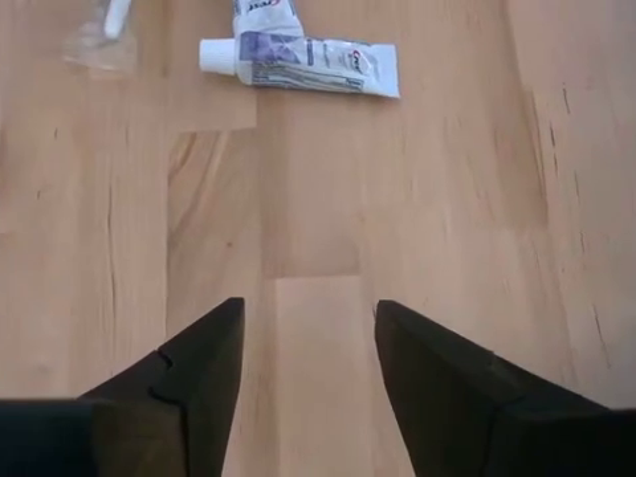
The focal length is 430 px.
What distance separates the white toothpaste tube located at (302, 60) from the camera, in centimetres? Answer in JSON.
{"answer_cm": 20.9}
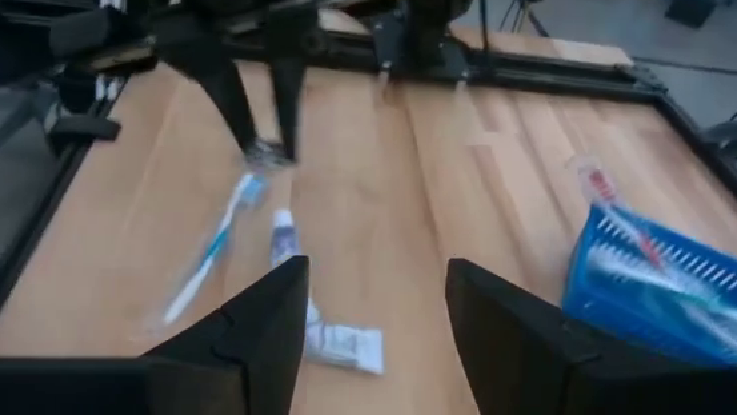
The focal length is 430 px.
What distance separates the white toothpaste tube located at (283, 244) from the camera, in centimetres? Answer in JSON.
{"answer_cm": 34.5}
